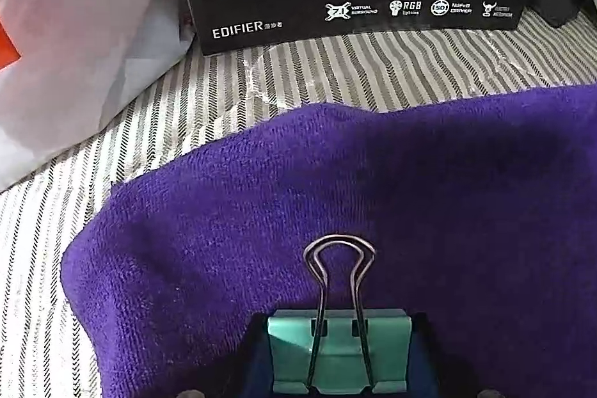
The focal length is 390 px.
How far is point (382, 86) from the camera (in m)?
0.20
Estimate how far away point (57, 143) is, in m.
0.16
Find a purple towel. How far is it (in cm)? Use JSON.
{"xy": [510, 217], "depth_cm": 14.8}
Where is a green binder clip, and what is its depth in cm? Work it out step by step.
Pixel: (326, 350)
Edges: (273, 314), (406, 314)
Size in pixels = 406 - 273 = 133 px
Physical size: about 3.9 cm
Distance = focal length * physical size / size in pixels = 390 * 3.9 / 133 = 11.4 cm
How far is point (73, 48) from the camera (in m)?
0.13
